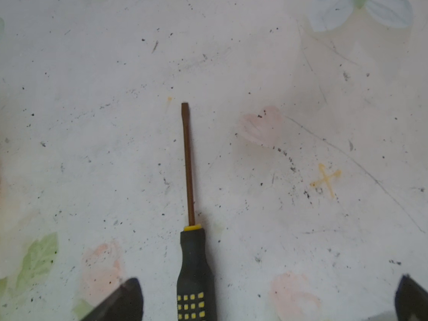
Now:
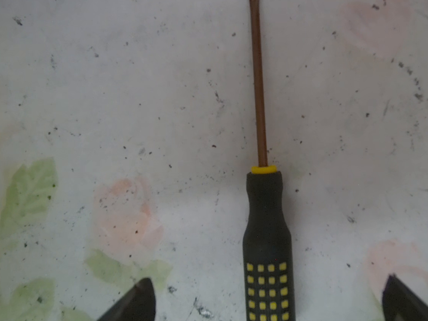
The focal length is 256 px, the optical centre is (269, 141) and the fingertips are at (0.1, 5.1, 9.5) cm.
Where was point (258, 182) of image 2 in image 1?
[186, 236]
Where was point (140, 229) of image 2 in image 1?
[112, 280]
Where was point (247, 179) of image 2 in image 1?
[181, 235]
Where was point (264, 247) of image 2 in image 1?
[187, 282]
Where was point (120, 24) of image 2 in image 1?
[105, 140]
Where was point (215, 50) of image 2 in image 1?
[163, 151]
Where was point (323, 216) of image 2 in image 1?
[238, 259]
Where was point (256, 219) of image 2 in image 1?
[184, 262]
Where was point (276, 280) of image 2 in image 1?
[196, 306]
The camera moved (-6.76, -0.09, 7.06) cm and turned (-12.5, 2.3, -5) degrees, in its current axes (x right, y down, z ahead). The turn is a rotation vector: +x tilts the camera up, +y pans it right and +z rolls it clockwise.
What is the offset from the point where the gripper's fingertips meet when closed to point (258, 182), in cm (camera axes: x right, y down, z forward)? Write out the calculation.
In image 1: (186, 236)
Lens distortion: small
Without the rotation = (186, 236) rotated by (12.5, -2.3, 5) degrees = (174, 170)
Parallax in x = 174 - 258 = -84 px
Pixels from centre = 174 - 269 = -95 px
Depth = (focal length * move right - pixels from centre * move ahead) / parallax = (256 * (-6.76) - (-95) * 7.06) / (-84) = (-1730.56 - (-670.7)) / (-84) = -1059.86 / (-84) = 12.6 cm
Right of the camera = (x - centre x) * depth / focal length = (258 - 269) * 12.6 / 256 = -0.5 cm
Down from the camera = (y - centre y) * depth / focal length = (182 - 141) * 12.6 / 256 = 2.0 cm
Offset = (right, down, depth) - fingertips = (-0.5, 2.0, 12.6) - (0.1, 5.1, 9.5) = (-0.6, -3.1, 3.1) cm
Between the fingers? no
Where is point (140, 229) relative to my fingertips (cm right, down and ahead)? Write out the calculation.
In image 1: (112, 280)
Lens distortion: small
Without the rotation = (112, 280) rotated by (12.5, -2.3, 5) degrees = (103, 204)
Parallax in x = 103 - 140 = -37 px
Pixels from centre = 103 - 269 = -166 px
Depth = (focal length * move right - pixels from centre * move ahead) / parallax = (256 * (-6.76) - (-166) * 7.06) / (-37) = (-1730.56 - (-1171.96)) / (-37) = -558.6 / (-37) = 15.1 cm
Right of the camera ≈ -7.6 cm
Down from the camera ≈ 4.8 cm
Offset = (right, down, depth) - fingertips = (-7.6, 4.8, 15.1) - (0.1, 5.1, 9.5) = (-7.7, -0.3, 5.6) cm
Between the fingers? no
